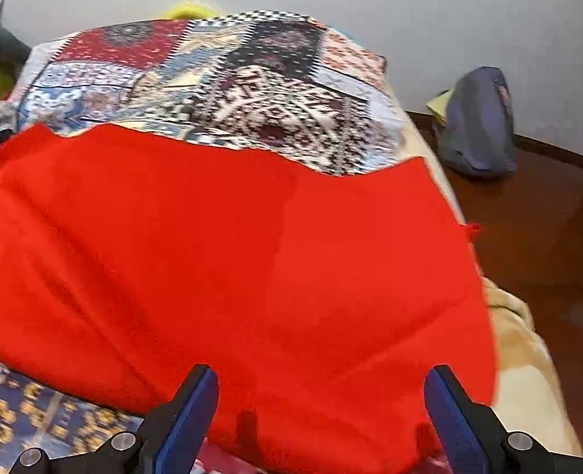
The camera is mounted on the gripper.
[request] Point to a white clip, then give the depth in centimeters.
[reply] Not in frame
[request] Point to the patchwork bedspread, then give the depth in centimeters.
[reply] 272,80, 44 cm
